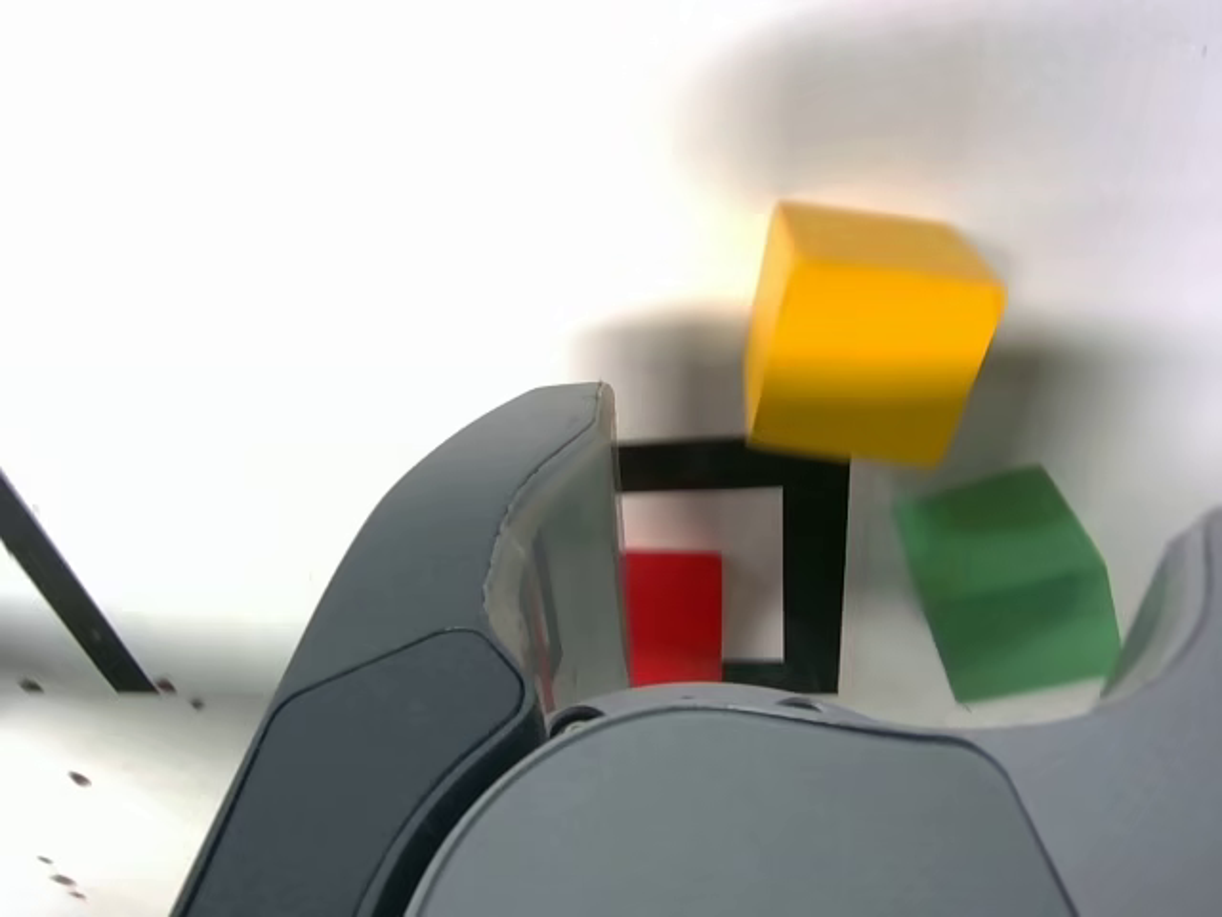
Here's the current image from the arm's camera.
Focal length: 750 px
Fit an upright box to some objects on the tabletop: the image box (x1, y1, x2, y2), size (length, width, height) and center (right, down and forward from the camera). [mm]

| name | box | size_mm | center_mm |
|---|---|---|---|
| yellow cube | [745, 203, 1004, 466] | [41, 40, 42] | [51, -29, 160] |
| green cube | [895, 468, 1121, 703] | [40, 38, 40] | [102, 31, 195] |

